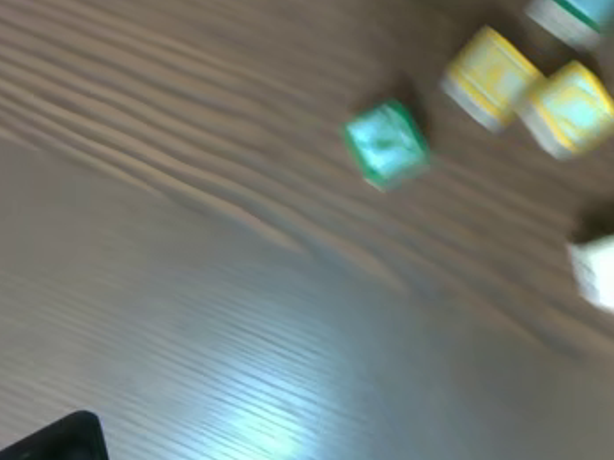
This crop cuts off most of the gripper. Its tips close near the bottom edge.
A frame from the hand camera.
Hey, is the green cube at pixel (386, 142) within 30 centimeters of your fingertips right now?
Yes
